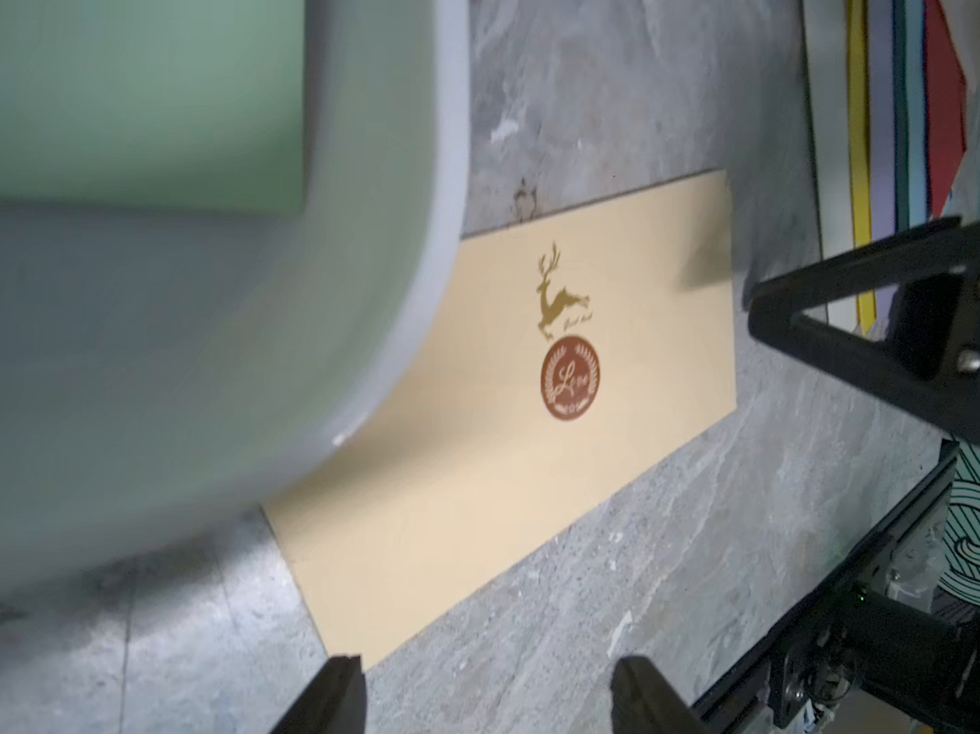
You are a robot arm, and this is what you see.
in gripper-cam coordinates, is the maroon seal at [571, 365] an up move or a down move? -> Up
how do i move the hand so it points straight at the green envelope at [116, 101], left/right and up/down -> 7 cm to the left / 10 cm up
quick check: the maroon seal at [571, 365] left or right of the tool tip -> Right
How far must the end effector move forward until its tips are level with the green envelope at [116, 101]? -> 5 cm
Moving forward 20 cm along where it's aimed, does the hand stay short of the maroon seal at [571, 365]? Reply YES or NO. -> NO
